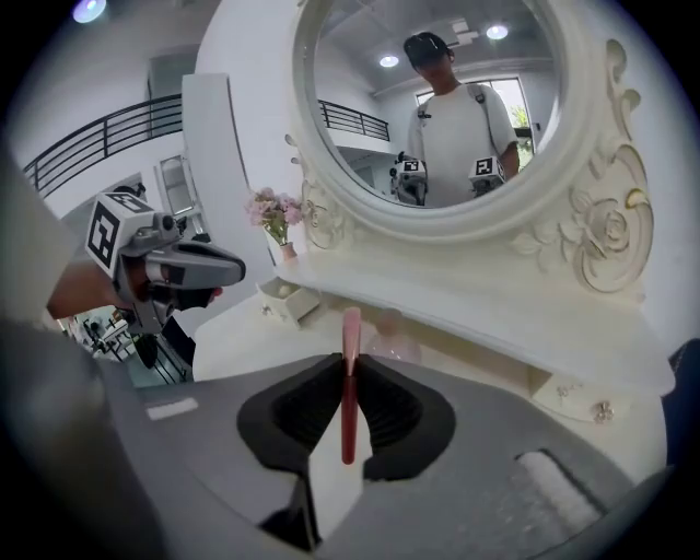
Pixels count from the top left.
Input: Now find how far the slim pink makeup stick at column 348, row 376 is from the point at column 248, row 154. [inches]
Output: 35.7 inches
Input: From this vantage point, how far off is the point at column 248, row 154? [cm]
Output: 58.2 centimetres
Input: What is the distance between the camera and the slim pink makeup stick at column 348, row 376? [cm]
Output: 10.0 centimetres
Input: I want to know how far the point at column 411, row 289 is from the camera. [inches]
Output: 9.0 inches
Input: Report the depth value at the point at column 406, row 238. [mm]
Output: 258 millimetres
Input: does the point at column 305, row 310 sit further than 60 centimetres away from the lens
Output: No
